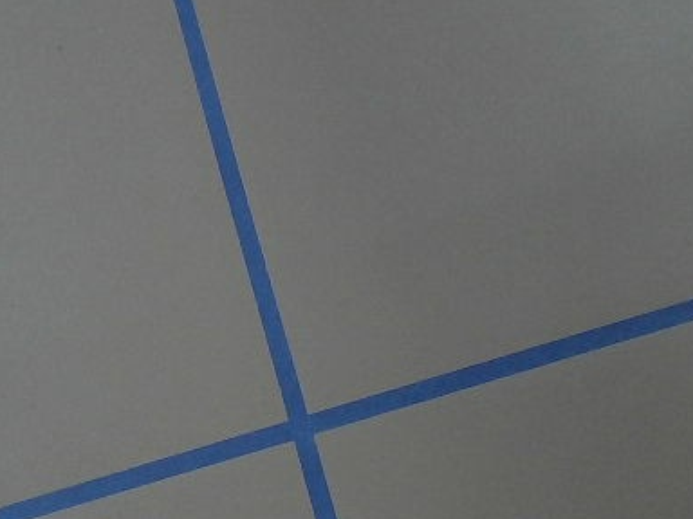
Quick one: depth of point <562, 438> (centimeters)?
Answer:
around 40.0 centimeters
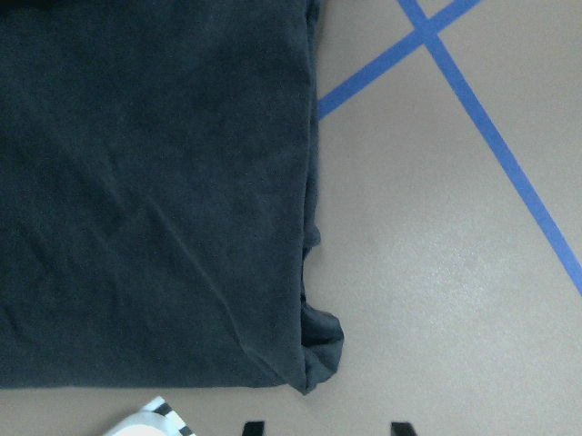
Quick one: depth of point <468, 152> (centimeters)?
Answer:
around 26.6 centimeters
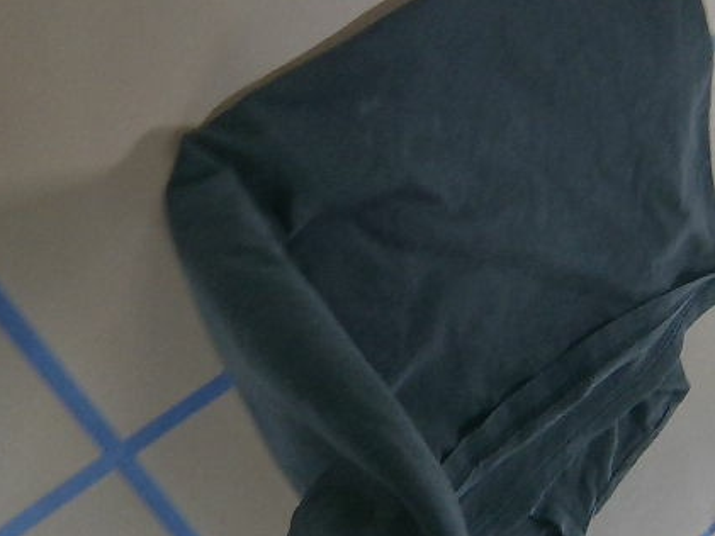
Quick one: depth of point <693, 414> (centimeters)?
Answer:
around 58.8 centimeters
